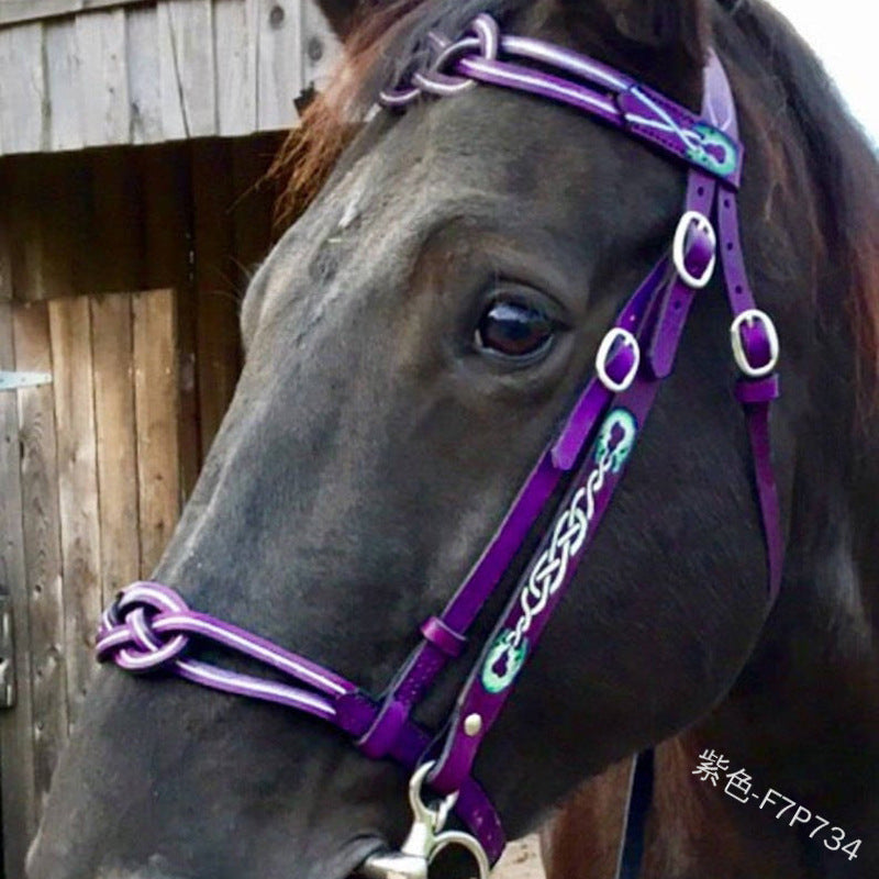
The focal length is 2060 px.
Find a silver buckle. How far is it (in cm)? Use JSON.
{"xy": [680, 254], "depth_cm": 107.9}
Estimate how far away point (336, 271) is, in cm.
105.7
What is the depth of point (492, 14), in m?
1.124
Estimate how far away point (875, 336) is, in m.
1.166
